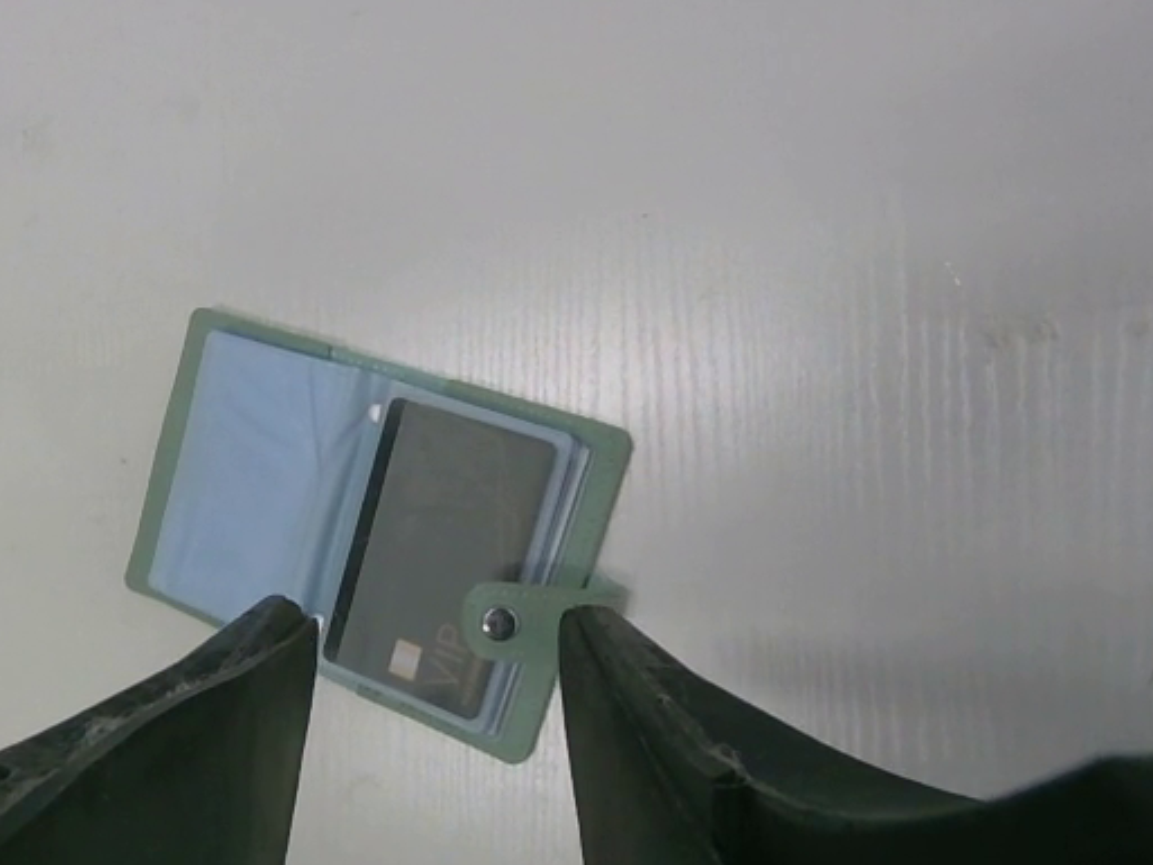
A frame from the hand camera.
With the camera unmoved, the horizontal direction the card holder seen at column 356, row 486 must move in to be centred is right.
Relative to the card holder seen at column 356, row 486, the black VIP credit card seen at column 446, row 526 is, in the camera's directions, 1 inch right, 0 inches down and 1 inch back.
